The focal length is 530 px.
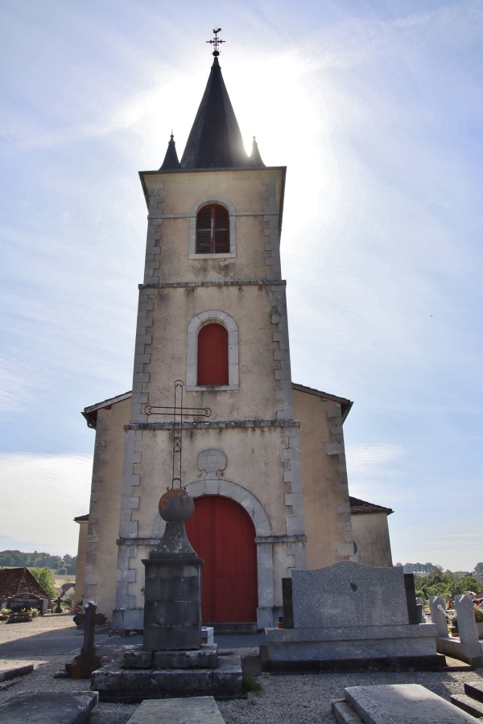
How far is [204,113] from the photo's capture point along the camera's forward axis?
1675 cm

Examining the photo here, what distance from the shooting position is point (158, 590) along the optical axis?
5.77 m

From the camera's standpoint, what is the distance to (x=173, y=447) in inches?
413

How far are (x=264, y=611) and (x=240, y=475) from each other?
2441 millimetres

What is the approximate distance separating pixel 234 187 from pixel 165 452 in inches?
276

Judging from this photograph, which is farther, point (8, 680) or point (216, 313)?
point (216, 313)

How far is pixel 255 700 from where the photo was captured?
499 centimetres

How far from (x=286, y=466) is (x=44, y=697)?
679 centimetres

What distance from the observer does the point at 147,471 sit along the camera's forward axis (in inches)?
408

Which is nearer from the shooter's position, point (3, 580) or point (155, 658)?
point (155, 658)

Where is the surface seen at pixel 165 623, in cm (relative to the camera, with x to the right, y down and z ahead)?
(-80, 277, 561)

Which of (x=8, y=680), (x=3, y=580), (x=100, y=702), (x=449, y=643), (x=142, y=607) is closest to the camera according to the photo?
(x=100, y=702)

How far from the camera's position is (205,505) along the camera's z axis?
33.8 feet

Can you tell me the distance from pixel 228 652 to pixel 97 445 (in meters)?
6.92

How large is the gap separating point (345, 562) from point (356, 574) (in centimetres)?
19

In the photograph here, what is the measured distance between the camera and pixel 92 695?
13.6 ft

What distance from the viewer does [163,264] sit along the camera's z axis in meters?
12.5

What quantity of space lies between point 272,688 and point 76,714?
8.51 feet

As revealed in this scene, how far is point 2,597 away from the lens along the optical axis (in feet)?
64.8

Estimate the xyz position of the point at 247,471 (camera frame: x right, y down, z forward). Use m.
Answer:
(0.12, 2.13, 10.31)

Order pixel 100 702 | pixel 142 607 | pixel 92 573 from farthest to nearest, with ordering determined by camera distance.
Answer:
1. pixel 92 573
2. pixel 142 607
3. pixel 100 702

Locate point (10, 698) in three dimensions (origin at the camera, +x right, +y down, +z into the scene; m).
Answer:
(-1.71, 2.50, 3.94)

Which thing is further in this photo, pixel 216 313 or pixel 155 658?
pixel 216 313
